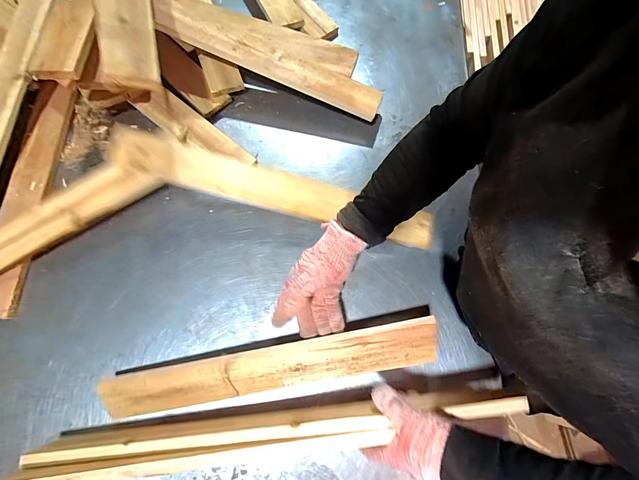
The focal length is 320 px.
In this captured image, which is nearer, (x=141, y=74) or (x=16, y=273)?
(x=141, y=74)

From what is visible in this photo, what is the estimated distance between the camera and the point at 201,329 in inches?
19.30

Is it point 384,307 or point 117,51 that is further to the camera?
point 384,307

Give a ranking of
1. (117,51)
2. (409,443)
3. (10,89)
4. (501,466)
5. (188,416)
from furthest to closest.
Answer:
(10,89) → (188,416) → (117,51) → (409,443) → (501,466)

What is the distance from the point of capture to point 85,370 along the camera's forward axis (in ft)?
1.574

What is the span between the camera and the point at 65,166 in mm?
557

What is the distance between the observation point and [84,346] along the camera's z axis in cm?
49.0

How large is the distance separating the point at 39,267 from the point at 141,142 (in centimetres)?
26.1

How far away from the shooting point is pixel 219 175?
1.569 ft

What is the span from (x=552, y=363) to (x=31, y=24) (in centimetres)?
82.0

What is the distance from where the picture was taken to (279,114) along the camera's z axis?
0.596 m

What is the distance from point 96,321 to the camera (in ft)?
1.639

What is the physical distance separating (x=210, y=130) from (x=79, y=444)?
48.5 cm

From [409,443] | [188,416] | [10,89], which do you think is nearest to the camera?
[409,443]

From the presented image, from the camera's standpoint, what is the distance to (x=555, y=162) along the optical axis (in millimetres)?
187

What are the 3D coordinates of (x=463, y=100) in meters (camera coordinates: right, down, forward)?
(0.150, -0.145, 0.336)

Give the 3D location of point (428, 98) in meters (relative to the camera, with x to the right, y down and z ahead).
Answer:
(0.201, -0.259, 0.595)

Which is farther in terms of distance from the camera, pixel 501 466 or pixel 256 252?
pixel 256 252

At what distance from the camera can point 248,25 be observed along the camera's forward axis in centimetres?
57.1

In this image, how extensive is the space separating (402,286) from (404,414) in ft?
0.663

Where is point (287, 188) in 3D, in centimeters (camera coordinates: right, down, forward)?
(-4.9, -7.9, 49.8)

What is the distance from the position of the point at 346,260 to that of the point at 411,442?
0.214 meters

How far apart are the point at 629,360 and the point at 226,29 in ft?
2.101
